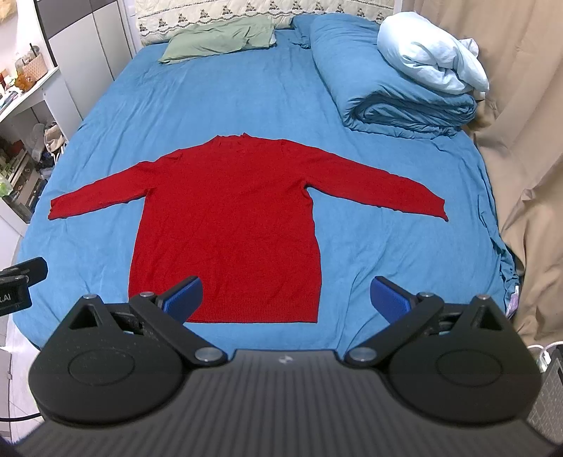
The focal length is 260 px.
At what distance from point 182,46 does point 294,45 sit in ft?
2.070

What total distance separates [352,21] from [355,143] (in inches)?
30.42

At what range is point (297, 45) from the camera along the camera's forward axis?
124.2 cm

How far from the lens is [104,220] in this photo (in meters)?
0.652

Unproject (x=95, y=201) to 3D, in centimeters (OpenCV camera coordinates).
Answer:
(-61.1, -6.5, 68.1)

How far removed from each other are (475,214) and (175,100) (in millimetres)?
1224

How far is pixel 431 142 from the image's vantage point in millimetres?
862

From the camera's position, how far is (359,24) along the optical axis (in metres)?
1.000

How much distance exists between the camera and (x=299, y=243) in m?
0.640

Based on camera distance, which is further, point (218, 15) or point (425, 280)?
point (218, 15)

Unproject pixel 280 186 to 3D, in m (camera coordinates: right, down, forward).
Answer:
(-0.015, -0.096, 0.720)

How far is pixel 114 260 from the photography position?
1.945ft

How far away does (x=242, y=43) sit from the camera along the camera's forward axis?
116.6cm

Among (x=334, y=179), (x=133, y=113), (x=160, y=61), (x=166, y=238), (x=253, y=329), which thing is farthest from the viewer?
(x=160, y=61)

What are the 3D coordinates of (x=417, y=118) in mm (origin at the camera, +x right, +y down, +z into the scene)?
(477, -373, 813)

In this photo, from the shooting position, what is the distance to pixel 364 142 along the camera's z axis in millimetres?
832

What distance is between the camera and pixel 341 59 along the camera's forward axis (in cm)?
85.5

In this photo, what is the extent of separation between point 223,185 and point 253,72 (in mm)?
683

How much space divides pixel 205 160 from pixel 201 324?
483 mm

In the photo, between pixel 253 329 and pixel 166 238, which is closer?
pixel 253 329

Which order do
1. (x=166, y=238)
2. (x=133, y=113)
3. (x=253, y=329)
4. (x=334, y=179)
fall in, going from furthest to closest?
(x=133, y=113)
(x=334, y=179)
(x=166, y=238)
(x=253, y=329)

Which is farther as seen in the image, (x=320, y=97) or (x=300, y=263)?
(x=320, y=97)

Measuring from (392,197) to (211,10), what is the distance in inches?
62.90
